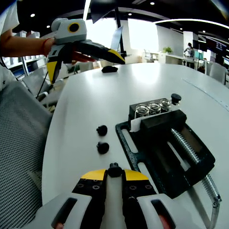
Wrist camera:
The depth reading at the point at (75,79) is 53.5 centimetres.
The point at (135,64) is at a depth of 72.9 centimetres.
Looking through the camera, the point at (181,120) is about 13.4 centimetres away.
